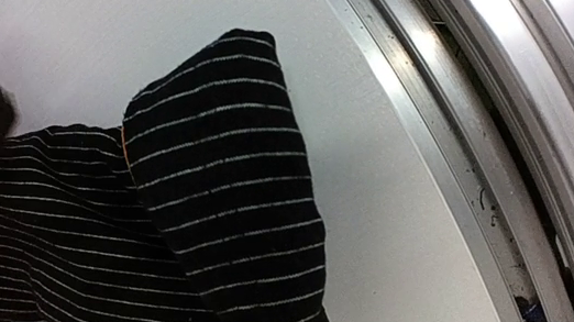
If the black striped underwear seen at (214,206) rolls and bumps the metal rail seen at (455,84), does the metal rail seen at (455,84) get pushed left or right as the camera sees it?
right
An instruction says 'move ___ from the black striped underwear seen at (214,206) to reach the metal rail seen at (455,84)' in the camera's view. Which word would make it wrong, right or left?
left
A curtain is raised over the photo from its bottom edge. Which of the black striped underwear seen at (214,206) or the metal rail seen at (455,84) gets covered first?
the black striped underwear
